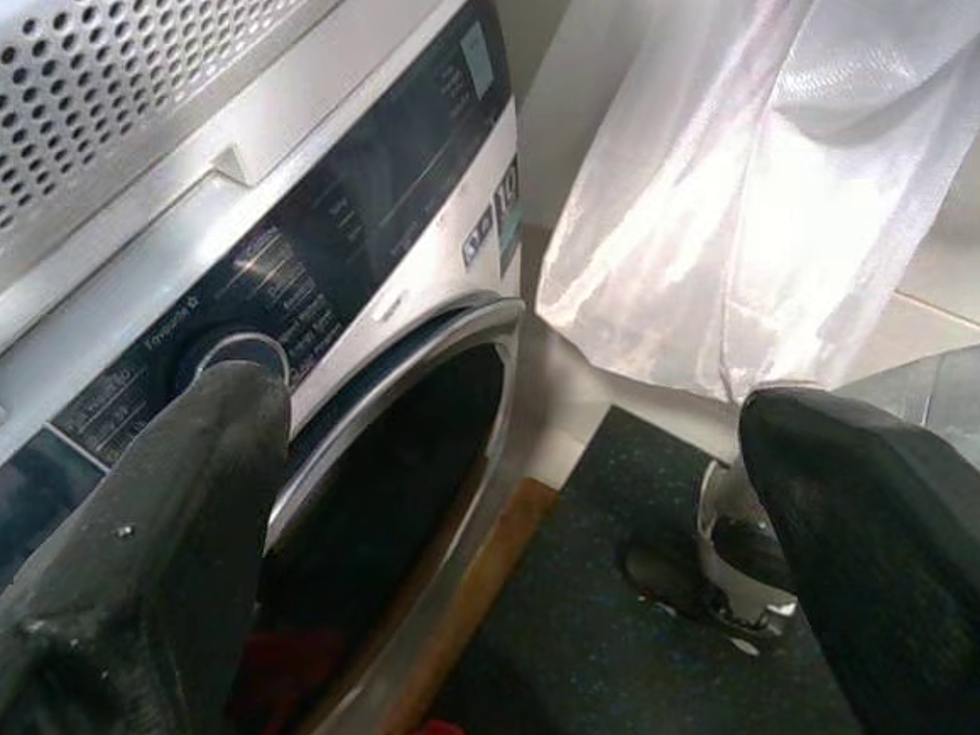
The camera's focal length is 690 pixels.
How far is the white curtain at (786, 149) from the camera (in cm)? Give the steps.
True size ≈ 20.1 cm
Endpoints: (628, 70), (932, 222)
Apparent size = √((932 − 628)² + (222 − 70)²) = 340 px
Distance from the camera = focal length × true size / apparent size = 690 × 20.1 / 340 = 40.8 cm
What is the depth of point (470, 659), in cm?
85.4
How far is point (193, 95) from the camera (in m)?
0.23
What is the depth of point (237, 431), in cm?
7.7
